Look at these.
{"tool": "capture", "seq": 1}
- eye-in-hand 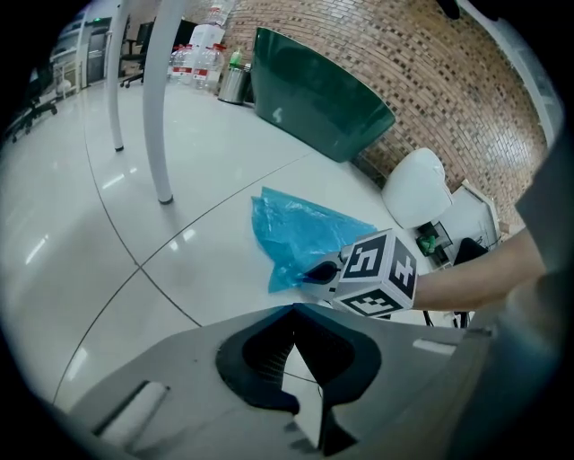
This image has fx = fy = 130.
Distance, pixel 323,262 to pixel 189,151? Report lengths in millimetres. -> 505 mm.
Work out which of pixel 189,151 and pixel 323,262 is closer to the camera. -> Pixel 323,262.
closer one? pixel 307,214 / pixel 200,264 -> Pixel 200,264.
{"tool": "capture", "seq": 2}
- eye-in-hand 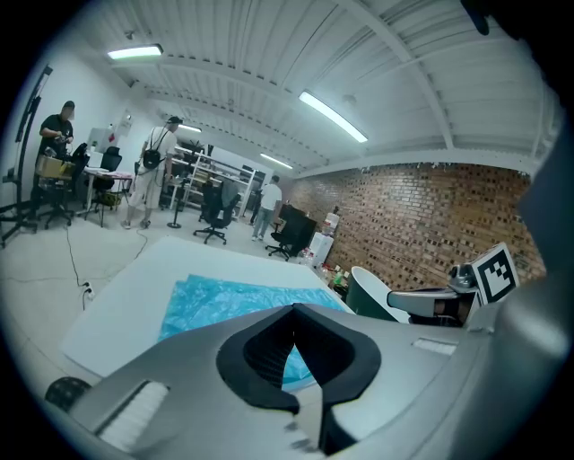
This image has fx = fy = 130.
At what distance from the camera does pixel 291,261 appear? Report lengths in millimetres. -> 2863 mm.
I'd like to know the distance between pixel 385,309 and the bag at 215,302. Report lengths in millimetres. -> 1262 mm.
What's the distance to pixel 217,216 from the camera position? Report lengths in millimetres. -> 2098 mm.
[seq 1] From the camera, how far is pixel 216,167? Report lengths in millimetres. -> 353 mm.
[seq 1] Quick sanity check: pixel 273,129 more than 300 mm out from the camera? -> Yes.
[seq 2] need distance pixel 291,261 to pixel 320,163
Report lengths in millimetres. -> 2924 mm.
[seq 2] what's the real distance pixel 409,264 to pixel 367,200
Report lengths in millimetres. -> 1215 mm.
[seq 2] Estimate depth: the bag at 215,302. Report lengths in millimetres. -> 303 mm.
